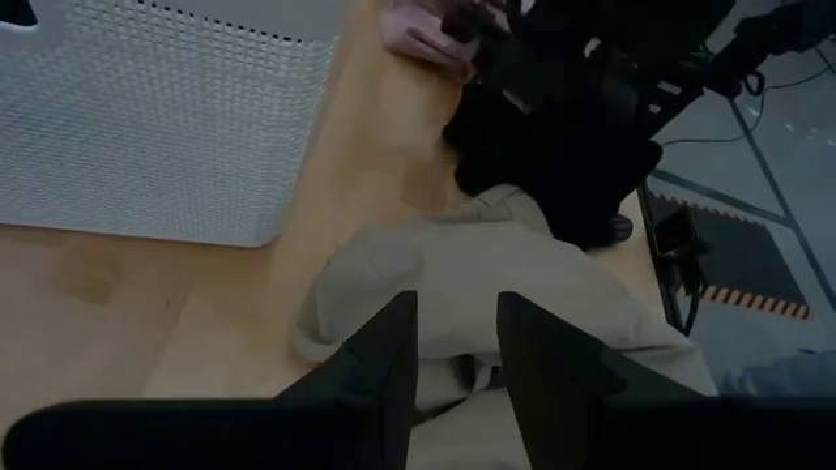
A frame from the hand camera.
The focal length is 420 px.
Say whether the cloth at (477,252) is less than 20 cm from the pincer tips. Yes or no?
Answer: yes
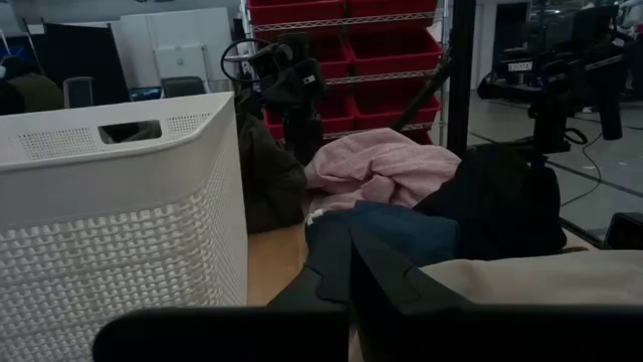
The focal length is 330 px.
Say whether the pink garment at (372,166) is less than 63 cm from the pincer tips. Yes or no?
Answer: yes
